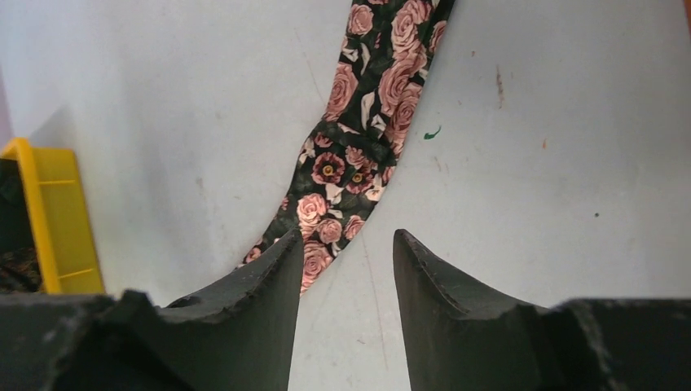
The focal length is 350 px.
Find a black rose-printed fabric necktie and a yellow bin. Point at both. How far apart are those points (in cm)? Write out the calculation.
Black rose-printed fabric necktie: at (351, 150), depth ~ 23.3 cm
Yellow bin: at (54, 193), depth ~ 45.4 cm
Difference in the image plane ~ 38.8 cm
Depth difference = 45.4 - 23.3 = 22.1 cm
Distance = sqrt(difference in the image plane**2 + depth difference**2) = sqrt(38.8**2 + 22.1**2) = 44.7 cm
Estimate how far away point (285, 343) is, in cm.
11.0
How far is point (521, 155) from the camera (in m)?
0.19
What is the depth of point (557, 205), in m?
0.19
